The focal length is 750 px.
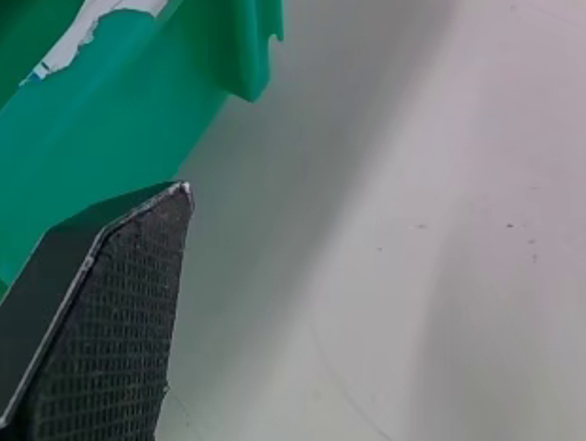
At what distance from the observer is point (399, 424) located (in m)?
0.178

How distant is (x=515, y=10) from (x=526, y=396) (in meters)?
0.118

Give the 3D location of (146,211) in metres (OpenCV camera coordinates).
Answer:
(-0.016, -0.001, 0.086)

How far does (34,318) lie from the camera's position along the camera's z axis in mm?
66

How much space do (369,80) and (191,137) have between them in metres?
0.055

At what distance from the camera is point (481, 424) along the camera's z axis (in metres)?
0.178

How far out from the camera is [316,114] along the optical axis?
212mm

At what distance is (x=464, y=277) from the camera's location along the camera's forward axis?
19.2 cm

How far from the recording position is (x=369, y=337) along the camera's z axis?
187mm

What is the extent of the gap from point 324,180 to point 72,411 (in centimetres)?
14.3

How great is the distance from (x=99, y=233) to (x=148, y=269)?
0.011 metres

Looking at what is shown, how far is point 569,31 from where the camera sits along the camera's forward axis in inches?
8.77

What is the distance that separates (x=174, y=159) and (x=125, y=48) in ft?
0.221

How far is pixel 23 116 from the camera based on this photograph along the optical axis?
12.6 cm

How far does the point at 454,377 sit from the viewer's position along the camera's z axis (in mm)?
182

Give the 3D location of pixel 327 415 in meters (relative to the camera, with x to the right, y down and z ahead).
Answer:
(0.009, 0.046, 0.180)

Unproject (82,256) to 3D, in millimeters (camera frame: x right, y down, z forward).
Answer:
(-20, 3, 72)
